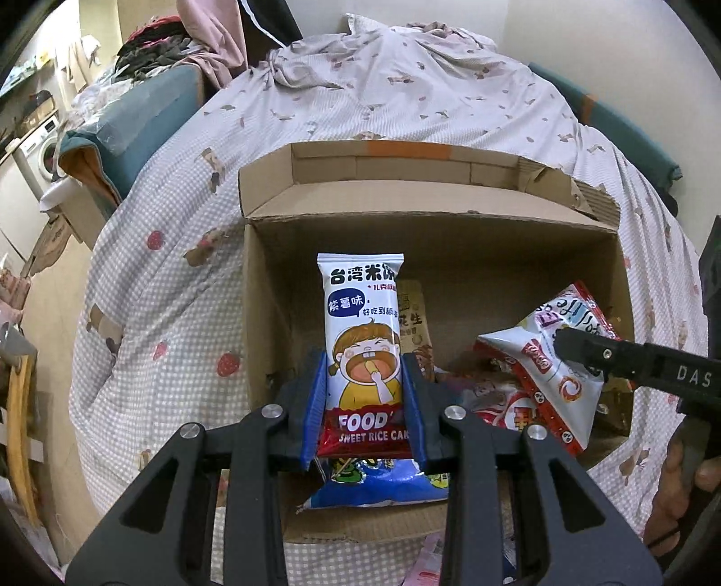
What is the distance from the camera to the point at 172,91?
32.7 cm

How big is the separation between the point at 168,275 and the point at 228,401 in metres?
0.155

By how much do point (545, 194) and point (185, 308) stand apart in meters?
0.417

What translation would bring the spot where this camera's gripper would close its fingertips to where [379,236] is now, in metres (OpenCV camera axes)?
(0.011, -0.066, 0.032)

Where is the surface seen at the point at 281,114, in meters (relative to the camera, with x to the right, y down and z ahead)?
(-0.191, -0.415, 0.543)

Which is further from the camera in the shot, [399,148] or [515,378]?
[399,148]

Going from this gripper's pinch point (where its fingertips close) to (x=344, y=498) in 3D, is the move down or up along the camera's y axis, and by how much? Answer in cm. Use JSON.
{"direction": "down", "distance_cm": 8.5}

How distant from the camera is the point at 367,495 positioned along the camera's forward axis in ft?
0.418

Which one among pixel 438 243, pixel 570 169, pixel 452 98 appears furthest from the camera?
pixel 452 98

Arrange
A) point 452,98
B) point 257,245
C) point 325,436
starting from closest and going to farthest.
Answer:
1. point 325,436
2. point 257,245
3. point 452,98

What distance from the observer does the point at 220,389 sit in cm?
21.5

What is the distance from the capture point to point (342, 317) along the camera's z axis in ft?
0.396

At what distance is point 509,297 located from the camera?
0.783 ft

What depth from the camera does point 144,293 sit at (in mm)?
243

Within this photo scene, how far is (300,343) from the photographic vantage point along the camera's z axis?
0.222m

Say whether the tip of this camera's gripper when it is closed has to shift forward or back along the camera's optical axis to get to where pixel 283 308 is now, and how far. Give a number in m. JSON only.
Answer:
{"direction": "forward", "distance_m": 0.068}

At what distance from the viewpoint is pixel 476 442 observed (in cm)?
6.3

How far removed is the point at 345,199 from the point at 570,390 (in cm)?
17.8

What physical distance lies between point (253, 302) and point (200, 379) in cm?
14.7

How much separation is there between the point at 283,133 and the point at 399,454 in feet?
1.649

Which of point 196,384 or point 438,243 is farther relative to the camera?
point 196,384

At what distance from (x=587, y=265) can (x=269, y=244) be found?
0.872 feet

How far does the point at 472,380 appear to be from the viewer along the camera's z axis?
181 mm

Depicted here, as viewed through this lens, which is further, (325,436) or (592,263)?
(592,263)

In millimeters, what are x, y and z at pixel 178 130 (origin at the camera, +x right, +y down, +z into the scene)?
(-343, -298, 369)

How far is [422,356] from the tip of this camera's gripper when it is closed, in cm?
9.4

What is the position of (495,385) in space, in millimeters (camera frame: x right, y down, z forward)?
(89, 63, 161)
